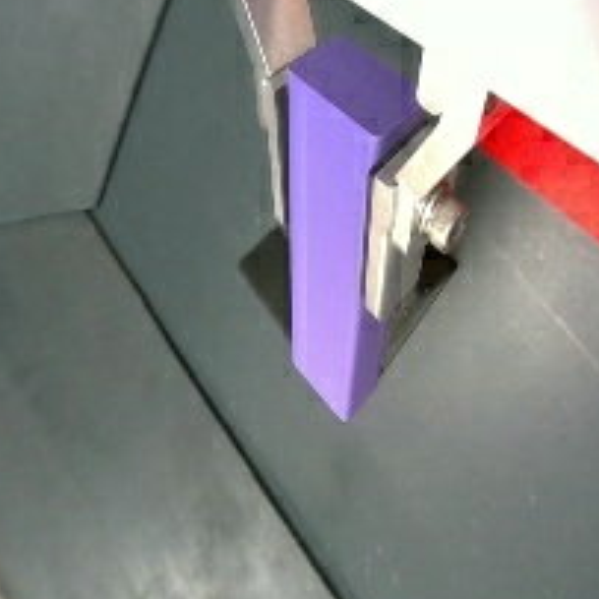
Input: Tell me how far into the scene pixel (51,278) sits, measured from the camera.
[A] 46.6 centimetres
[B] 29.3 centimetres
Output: A
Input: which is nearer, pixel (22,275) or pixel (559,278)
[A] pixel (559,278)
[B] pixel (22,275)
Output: A
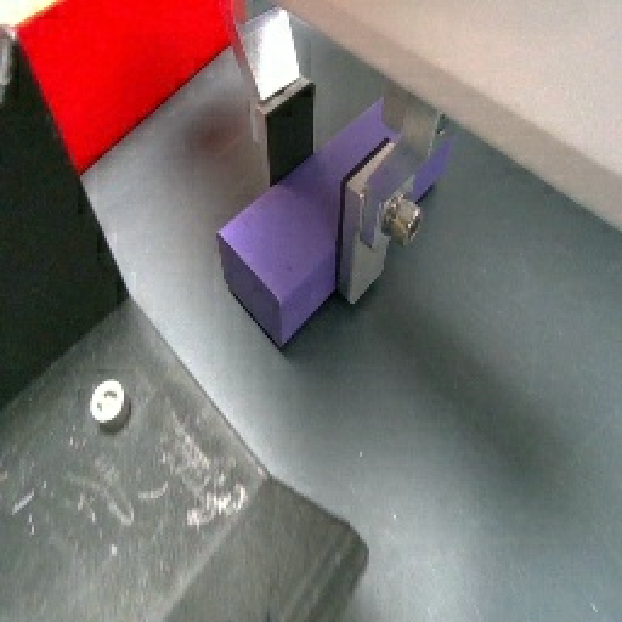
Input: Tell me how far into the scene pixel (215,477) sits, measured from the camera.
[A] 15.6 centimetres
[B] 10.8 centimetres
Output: B
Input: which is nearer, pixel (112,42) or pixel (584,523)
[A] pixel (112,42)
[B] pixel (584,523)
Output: B
